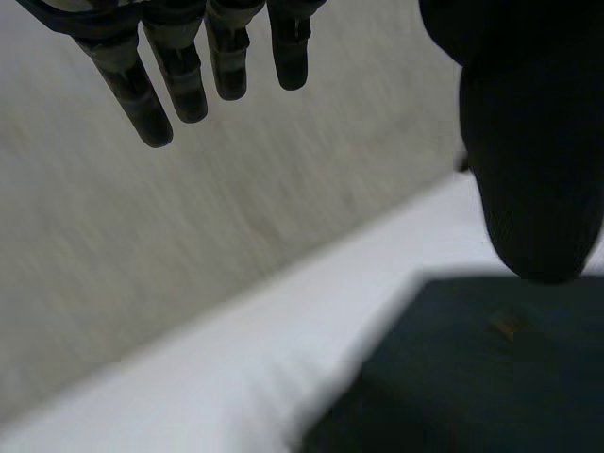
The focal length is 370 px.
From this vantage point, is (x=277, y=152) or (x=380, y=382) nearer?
(x=380, y=382)

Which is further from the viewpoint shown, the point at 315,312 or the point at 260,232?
the point at 260,232

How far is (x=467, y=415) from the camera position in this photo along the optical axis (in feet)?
0.887

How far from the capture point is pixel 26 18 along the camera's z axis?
54.5 cm

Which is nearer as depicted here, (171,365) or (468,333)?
(468,333)

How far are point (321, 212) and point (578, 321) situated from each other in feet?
1.524

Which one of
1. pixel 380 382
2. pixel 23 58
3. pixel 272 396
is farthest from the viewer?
pixel 23 58

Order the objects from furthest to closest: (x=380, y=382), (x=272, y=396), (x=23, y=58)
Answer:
(x=23, y=58), (x=272, y=396), (x=380, y=382)

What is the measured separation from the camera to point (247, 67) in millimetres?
657

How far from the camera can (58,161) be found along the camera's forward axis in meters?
0.567

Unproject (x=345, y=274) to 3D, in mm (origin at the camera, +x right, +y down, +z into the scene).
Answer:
(77, 80, 668)

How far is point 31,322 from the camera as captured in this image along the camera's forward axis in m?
0.566

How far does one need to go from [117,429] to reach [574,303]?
1.815 ft

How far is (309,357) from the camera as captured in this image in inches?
17.60

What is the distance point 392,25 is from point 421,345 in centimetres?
66.1

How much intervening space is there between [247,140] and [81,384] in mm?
492

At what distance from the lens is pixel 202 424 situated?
0.409m

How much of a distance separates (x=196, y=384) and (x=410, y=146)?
23.72 inches

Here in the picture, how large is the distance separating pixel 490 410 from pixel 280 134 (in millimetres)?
547

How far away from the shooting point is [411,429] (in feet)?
0.919

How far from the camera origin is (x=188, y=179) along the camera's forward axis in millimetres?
633

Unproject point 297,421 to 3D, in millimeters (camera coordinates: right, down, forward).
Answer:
(-5, 181, 348)

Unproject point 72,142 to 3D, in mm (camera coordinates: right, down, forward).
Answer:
(-359, -137, 572)
